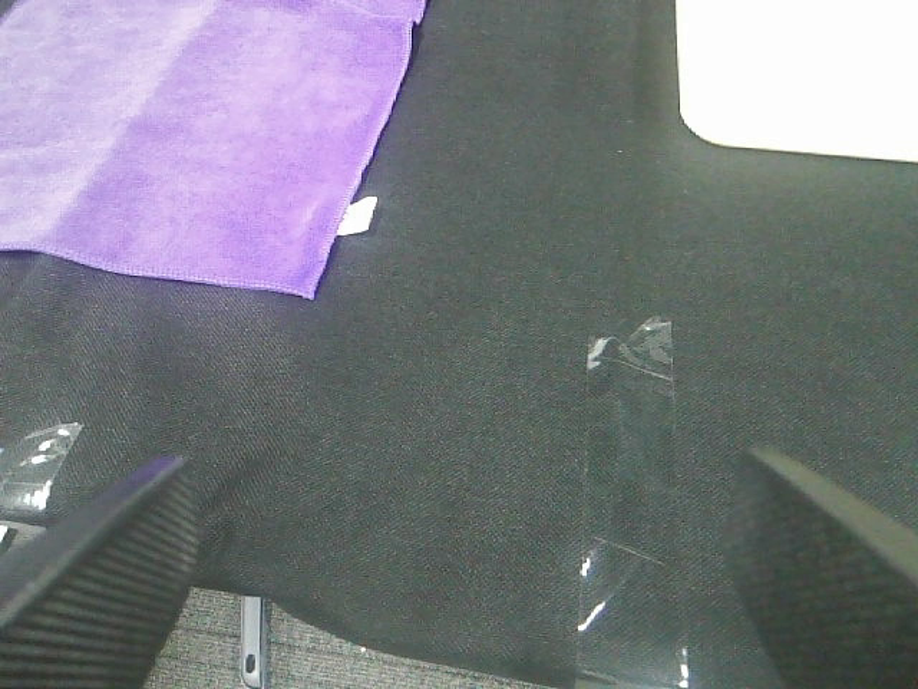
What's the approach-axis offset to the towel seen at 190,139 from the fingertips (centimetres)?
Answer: 40 centimetres
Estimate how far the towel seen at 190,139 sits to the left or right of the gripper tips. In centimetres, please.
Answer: left by 17 centimetres
